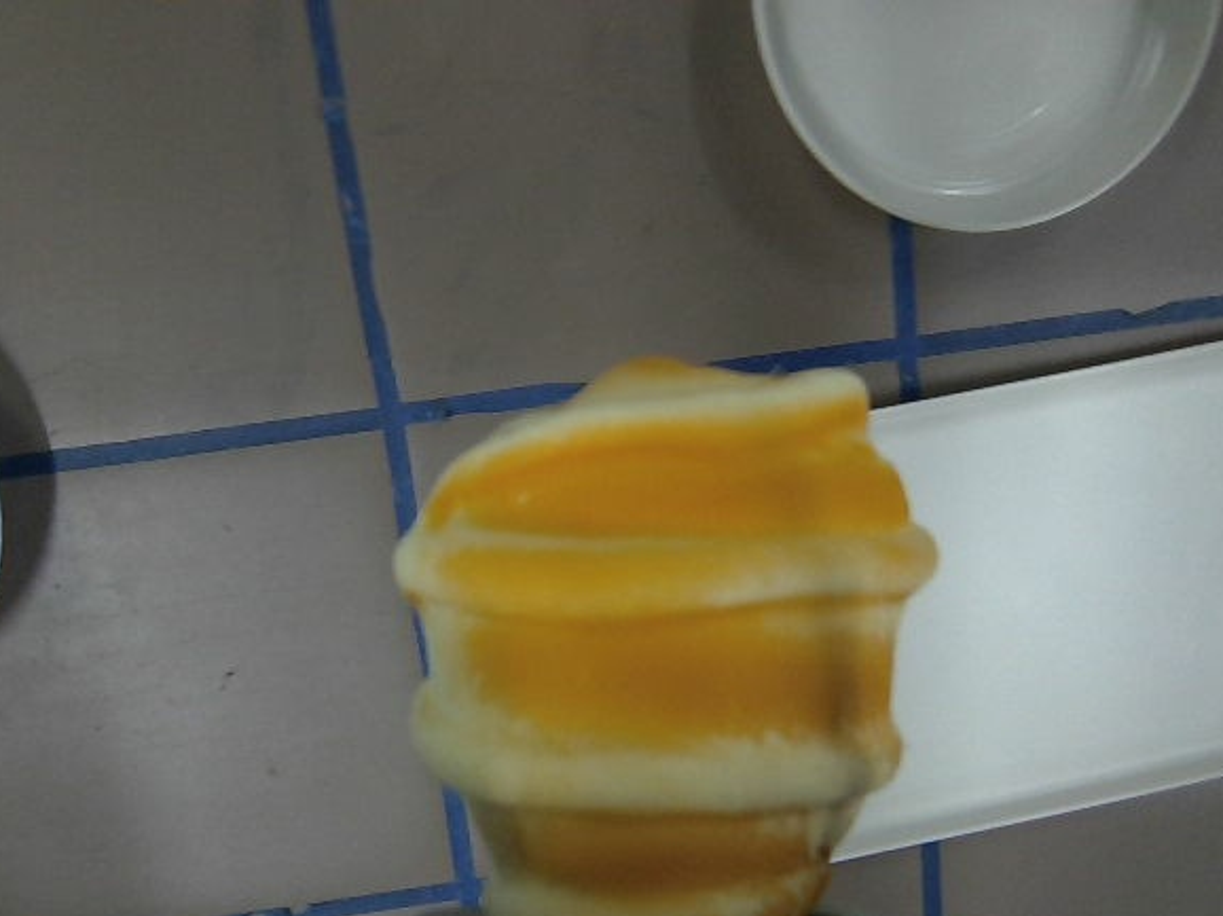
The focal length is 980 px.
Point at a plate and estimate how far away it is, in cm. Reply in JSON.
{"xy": [972, 115], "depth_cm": 42.6}
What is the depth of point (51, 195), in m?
0.410
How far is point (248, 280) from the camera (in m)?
0.423
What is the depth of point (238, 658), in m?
0.458
